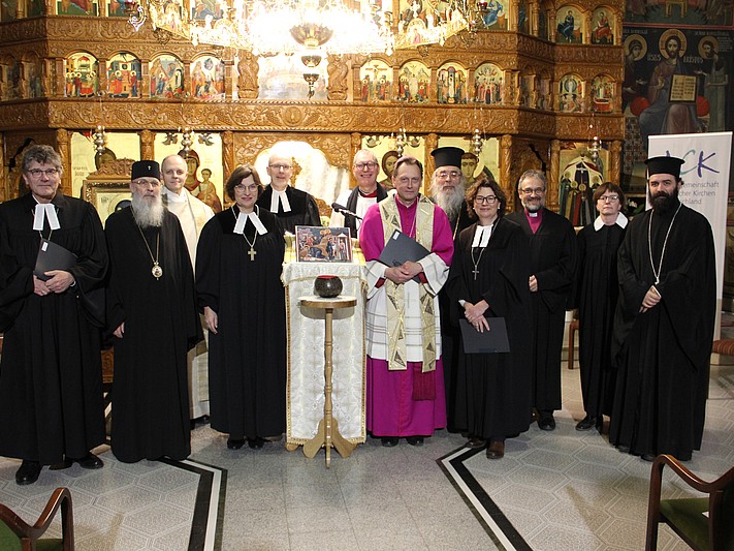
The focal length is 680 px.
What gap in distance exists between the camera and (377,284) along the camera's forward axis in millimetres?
5270

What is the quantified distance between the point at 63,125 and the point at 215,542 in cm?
808

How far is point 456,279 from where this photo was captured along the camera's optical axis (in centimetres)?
538

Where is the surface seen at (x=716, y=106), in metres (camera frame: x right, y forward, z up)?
(6.68, 13.01, 3.21)

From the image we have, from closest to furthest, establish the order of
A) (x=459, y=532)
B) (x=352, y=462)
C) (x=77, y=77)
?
1. (x=459, y=532)
2. (x=352, y=462)
3. (x=77, y=77)

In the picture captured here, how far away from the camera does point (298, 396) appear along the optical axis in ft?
17.3

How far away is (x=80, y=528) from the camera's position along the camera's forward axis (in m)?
4.01

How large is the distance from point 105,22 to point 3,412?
7.29m

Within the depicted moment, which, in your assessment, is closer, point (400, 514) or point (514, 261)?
point (400, 514)

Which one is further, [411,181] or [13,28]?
[13,28]

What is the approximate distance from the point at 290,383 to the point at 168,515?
4.55 feet

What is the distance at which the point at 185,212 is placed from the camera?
601 centimetres

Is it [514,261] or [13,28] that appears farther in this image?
[13,28]

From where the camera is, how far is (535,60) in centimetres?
1119

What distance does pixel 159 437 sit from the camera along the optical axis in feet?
16.4

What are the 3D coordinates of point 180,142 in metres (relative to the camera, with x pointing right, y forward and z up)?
(-2.87, 10.41, 2.04)

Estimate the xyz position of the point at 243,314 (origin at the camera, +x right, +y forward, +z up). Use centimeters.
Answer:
(-96, 525, -30)

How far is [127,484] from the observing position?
4.67 meters

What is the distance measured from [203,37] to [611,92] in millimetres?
7208

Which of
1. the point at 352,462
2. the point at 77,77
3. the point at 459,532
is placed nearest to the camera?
the point at 459,532

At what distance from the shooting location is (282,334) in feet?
17.5

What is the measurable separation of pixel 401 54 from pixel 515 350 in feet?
22.2

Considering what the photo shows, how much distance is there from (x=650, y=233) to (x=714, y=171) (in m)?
3.39
